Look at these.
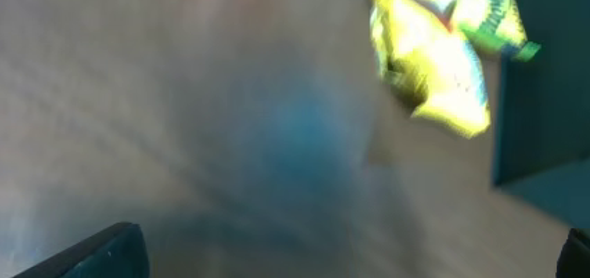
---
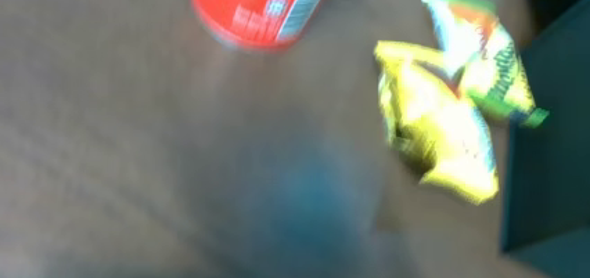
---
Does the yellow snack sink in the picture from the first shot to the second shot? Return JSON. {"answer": "yes"}
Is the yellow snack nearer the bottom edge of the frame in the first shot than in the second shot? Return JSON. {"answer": "no"}
